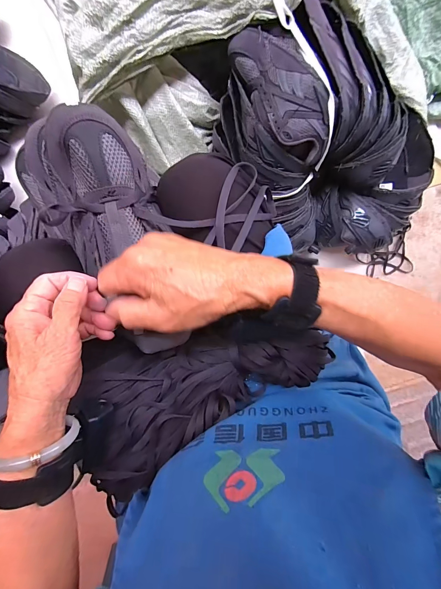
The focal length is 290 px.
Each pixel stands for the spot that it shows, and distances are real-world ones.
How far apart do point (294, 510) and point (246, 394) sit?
0.141 m

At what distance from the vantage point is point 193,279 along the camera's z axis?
192 millimetres

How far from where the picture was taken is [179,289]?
0.623 feet

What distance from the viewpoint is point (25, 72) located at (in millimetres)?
617

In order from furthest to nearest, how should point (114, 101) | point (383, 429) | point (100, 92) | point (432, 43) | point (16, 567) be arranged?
1. point (432, 43)
2. point (114, 101)
3. point (100, 92)
4. point (383, 429)
5. point (16, 567)

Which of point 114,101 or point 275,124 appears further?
point 114,101

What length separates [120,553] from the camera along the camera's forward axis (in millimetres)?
231

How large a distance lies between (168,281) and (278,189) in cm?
46.1

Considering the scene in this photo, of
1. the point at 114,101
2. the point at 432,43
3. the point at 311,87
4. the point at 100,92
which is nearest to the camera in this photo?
the point at 311,87

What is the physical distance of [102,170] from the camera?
0.259 m

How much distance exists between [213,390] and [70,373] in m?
0.150

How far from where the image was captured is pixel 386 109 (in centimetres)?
51.0

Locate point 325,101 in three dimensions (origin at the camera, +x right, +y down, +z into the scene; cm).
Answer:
(17.2, -31.4, 46.7)

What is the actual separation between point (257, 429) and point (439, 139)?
3.122ft

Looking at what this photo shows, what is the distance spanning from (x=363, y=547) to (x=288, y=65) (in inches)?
23.06

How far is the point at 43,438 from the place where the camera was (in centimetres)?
22.1

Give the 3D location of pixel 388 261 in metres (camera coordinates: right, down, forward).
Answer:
(0.470, -0.091, 0.800)

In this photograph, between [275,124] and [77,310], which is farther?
[275,124]

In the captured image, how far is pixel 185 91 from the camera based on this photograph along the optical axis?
1.821ft

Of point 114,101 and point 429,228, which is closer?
point 114,101

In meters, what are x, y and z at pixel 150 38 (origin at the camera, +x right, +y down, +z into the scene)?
(-0.120, -0.439, 0.493)

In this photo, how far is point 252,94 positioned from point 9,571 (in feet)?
2.192

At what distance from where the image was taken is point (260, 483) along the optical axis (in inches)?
8.52
